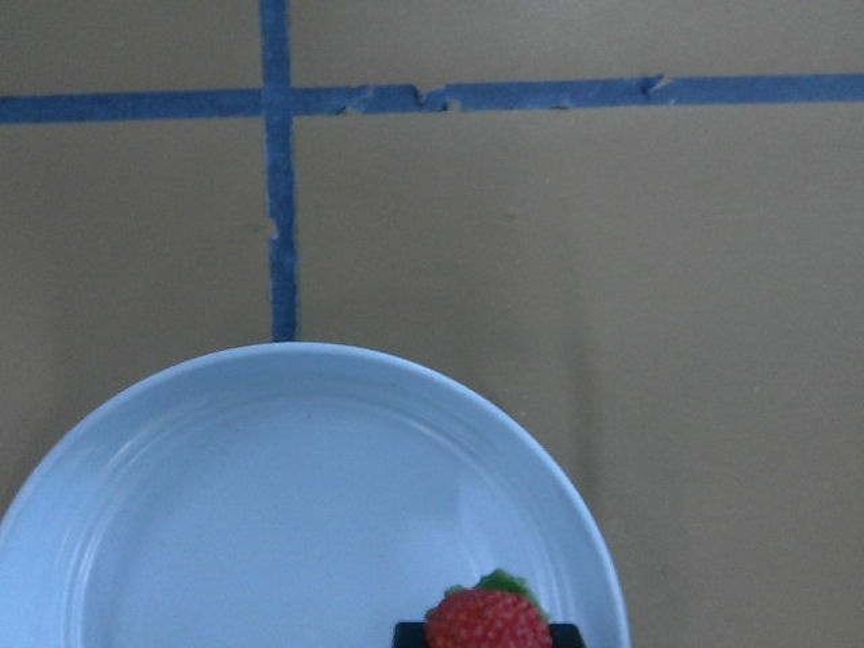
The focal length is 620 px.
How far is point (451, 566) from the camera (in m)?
0.215
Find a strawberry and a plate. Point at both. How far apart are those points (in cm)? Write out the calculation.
Strawberry: pixel (493, 614), depth ≈ 13.9 cm
Plate: pixel (284, 493), depth ≈ 21.4 cm
Gap across the image ≈ 6.5 cm
Depth gap = 21.4 - 13.9 = 7.5 cm
Distance = sqrt(gap across the image^2 + depth gap^2) = sqrt(6.5^2 + 7.5^2) = 9.9 cm
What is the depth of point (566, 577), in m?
0.203
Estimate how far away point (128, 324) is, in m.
0.218
